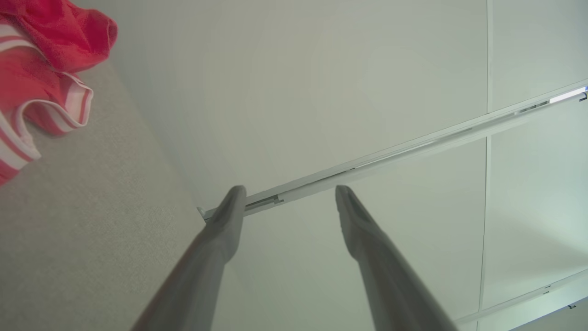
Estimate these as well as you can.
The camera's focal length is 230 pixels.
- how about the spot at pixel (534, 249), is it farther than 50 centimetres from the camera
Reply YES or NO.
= YES.
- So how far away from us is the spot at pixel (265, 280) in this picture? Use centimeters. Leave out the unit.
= 84.6
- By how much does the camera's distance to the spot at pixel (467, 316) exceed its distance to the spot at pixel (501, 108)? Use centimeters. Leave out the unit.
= 36.3
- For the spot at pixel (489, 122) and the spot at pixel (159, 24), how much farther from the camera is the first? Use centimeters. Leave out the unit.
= 19.3
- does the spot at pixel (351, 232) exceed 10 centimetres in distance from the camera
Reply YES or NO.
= NO.
